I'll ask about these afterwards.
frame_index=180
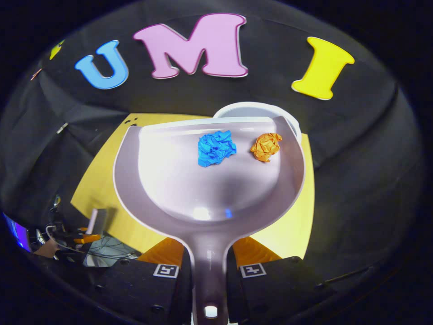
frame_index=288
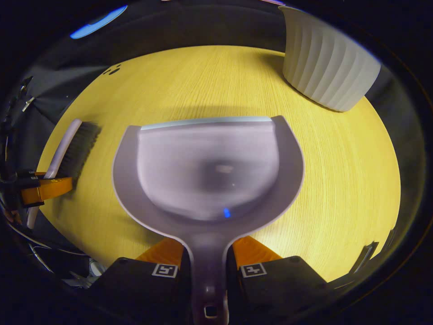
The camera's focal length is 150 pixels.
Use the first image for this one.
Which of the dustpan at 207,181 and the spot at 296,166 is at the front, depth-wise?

the spot at 296,166

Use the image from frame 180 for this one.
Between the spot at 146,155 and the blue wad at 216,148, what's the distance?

90 mm

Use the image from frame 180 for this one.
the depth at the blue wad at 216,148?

168 mm

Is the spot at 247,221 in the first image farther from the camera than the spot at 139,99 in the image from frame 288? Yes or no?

no

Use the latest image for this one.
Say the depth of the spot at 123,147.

149 mm

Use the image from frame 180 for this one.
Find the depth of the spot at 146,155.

173 mm

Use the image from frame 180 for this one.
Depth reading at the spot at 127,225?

265 mm

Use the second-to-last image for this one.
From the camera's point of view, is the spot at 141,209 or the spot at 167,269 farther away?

the spot at 141,209

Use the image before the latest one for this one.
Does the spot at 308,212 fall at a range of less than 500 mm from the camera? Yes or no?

yes

